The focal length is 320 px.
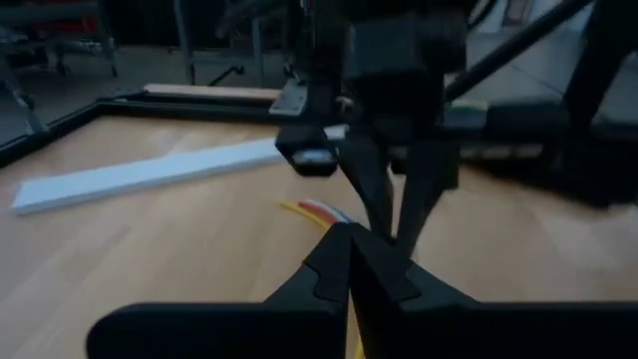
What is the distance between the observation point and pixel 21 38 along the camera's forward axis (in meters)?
2.96

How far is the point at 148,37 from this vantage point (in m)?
3.91

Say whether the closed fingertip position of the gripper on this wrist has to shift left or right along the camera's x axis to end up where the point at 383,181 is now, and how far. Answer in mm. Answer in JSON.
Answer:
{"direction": "right", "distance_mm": 29}

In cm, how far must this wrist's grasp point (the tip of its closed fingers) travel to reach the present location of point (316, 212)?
20.8

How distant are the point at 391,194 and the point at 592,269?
192mm

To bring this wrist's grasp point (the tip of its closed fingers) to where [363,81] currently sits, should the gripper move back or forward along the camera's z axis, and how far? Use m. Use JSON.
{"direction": "forward", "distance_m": 0.076}

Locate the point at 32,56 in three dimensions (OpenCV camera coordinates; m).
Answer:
(-2.916, -1.269, 3.225)

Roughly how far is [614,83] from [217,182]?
50.8 centimetres

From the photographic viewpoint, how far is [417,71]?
0.18 m

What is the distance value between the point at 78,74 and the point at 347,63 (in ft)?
14.10

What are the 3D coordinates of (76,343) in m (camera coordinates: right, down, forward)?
(-0.153, 0.101, 0.199)

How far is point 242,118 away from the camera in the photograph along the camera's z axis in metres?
0.50

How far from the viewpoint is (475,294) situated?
0.24m

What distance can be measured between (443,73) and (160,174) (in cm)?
30.4

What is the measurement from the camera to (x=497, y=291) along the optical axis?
9.45 inches

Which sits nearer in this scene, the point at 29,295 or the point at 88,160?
the point at 29,295

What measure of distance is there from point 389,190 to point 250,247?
132mm

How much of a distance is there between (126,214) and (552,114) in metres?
0.35

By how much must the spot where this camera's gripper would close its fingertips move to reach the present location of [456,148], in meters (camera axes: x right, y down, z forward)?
(0.074, -0.040, 0.093)

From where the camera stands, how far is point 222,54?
3213 millimetres

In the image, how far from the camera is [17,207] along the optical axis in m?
0.30

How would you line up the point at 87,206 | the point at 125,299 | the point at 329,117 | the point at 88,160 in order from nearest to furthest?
1. the point at 125,299
2. the point at 87,206
3. the point at 88,160
4. the point at 329,117

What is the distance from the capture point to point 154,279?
0.797ft

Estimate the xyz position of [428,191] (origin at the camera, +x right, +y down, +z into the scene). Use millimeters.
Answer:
(65, 6, 197)

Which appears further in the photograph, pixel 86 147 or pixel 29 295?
pixel 86 147

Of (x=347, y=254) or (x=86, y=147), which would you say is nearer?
(x=347, y=254)

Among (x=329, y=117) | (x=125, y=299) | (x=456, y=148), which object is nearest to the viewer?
(x=456, y=148)
